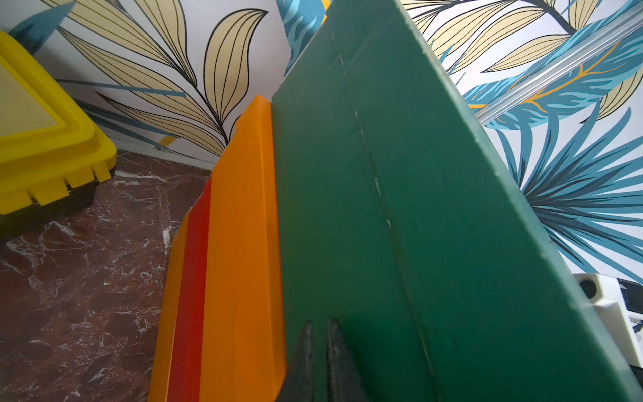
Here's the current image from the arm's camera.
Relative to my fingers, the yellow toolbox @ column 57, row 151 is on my left.
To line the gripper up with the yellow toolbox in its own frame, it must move 0.025 m up.
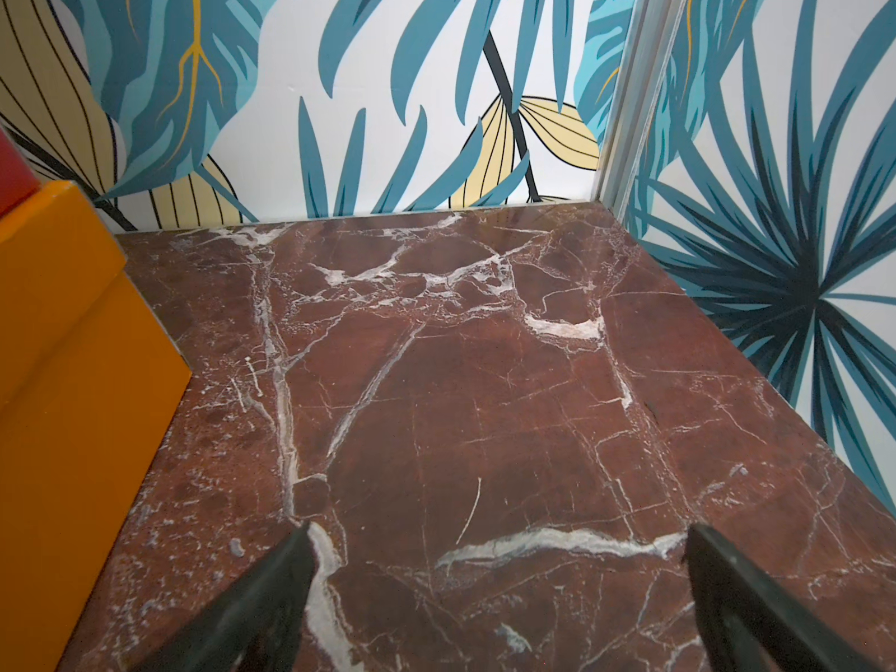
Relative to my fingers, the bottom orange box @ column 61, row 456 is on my left.
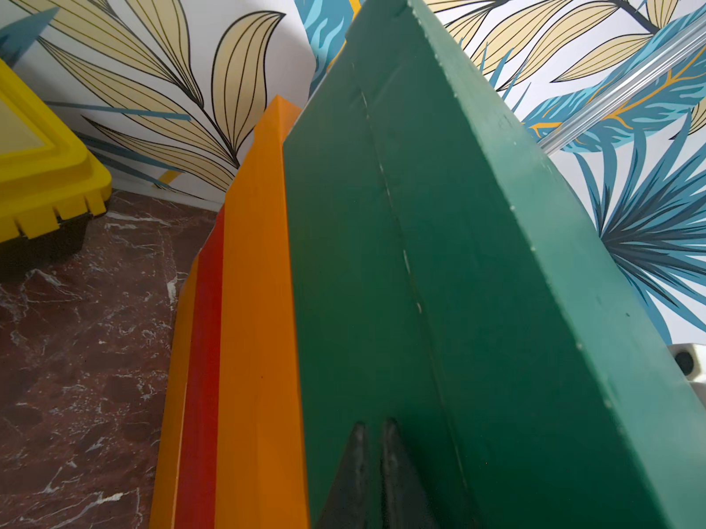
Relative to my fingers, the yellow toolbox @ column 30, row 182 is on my left.
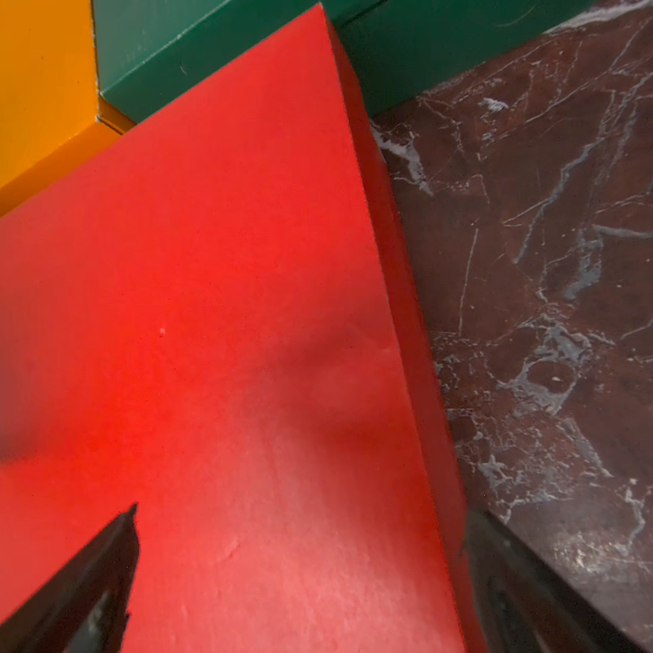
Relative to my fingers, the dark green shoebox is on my left.
